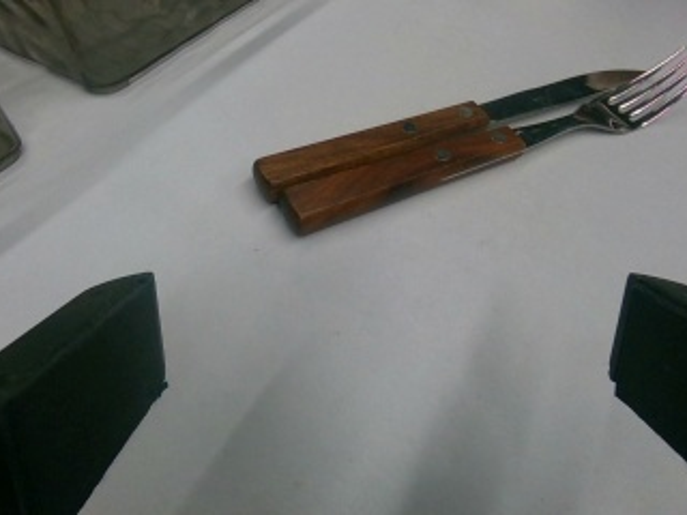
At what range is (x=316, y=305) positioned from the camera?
143 mm

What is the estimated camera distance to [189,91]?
0.20 m

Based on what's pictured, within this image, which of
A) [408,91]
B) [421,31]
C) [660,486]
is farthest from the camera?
[421,31]

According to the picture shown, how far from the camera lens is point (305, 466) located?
0.12 metres

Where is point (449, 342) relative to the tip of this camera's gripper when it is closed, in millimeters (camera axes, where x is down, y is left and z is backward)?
(18, -22, -25)

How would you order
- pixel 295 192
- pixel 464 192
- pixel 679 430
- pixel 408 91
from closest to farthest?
pixel 679 430
pixel 295 192
pixel 464 192
pixel 408 91

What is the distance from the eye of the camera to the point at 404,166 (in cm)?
16.7

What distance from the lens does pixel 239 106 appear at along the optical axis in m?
0.20

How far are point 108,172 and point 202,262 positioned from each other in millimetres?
56

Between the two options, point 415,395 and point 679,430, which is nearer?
point 679,430

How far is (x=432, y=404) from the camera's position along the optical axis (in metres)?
0.13

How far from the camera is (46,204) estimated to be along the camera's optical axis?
15.8 centimetres

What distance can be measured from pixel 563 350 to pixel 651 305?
7.6 centimetres

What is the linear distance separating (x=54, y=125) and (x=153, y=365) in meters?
0.15

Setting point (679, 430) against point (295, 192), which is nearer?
point (679, 430)

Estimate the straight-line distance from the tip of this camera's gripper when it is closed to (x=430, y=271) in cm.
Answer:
4.4

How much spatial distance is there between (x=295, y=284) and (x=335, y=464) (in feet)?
0.18

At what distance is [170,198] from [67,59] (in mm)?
80

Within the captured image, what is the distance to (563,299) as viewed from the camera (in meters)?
0.15

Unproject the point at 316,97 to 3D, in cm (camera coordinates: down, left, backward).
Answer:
(-7.0, 1.2, -20.4)

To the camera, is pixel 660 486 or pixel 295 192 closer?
pixel 660 486

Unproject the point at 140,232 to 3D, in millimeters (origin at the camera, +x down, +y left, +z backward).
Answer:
(-8, 67, -154)

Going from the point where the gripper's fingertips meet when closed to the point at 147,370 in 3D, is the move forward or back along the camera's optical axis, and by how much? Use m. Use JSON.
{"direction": "back", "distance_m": 0.033}

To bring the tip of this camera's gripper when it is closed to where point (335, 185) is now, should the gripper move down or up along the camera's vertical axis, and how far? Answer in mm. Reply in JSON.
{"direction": "up", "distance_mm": 32}

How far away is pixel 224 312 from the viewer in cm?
13.9

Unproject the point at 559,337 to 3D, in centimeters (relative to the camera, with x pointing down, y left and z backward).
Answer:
(2.5, -6.6, -14.2)

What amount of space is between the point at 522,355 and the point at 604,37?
0.690ft
